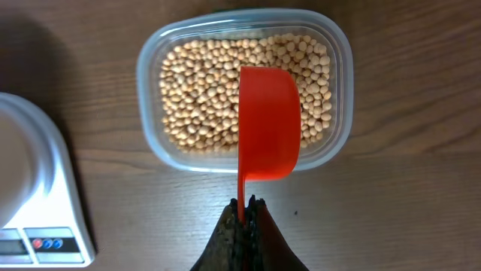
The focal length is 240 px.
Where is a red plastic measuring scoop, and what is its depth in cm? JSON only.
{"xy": [269, 110], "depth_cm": 9.7}
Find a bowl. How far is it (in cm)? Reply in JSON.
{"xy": [249, 23], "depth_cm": 17.4}
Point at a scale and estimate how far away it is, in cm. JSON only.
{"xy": [46, 241], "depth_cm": 29.6}
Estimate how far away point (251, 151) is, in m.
0.094
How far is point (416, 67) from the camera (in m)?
0.227
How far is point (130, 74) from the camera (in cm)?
26.2
